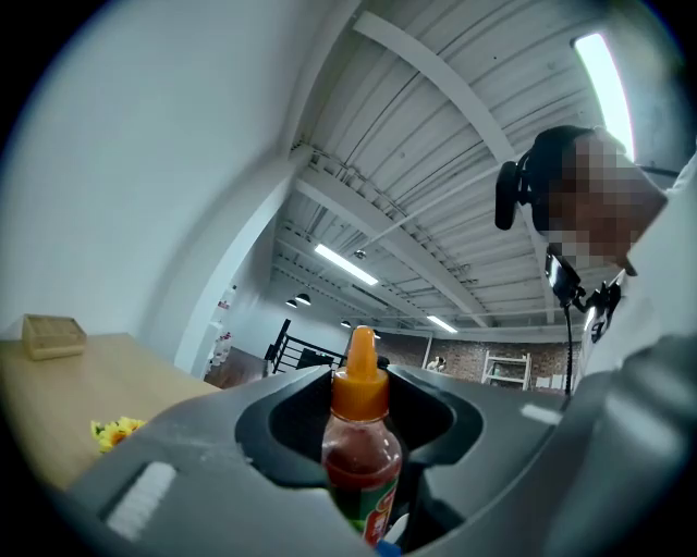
how far away is the spot at pixel <435, 210> from the camera in this shot
(Unit: feet)
I'd estimate 5.9 ft.

Estimate depth: the spot at pixel <232, 257>. (Unit: feet)
It's 3.9 ft away.

From where the camera is, is the spot at pixel <337, 230> the more distant one compared to the spot at pixel <313, 244>? Answer yes or no.
No

Distance of the spot at pixel <444, 218> from the lens? (Unit: feet)
6.0 ft or so.

Range to the spot at pixel <219, 309>? (Unit: feet)
The depth is 5.2 ft.

Find the depth of the spot at pixel <420, 282>. (Unit: feet)
About 11.3 ft from the camera.

How far is the spot at pixel <420, 282> from the spot at pixel <232, 257>? (Unit: feet)
Somewhere around 11.0 ft.

